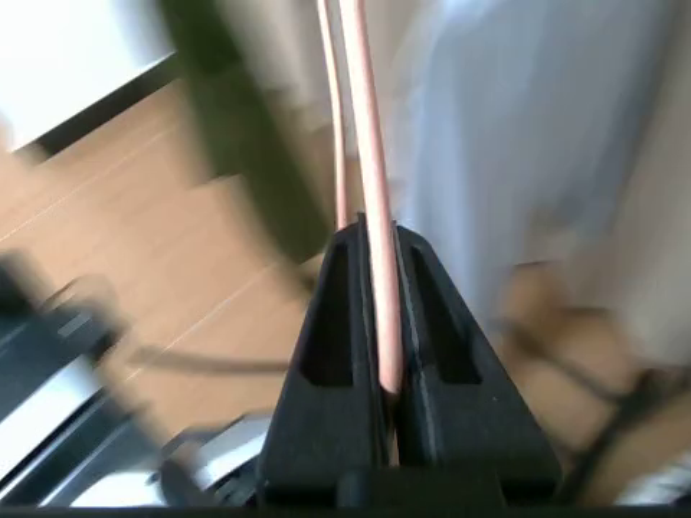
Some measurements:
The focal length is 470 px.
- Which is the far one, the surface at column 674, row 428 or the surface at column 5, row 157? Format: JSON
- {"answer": "surface at column 5, row 157"}
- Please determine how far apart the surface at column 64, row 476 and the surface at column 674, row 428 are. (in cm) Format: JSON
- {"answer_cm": 105.6}
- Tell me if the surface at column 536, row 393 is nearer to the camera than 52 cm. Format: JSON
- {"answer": false}
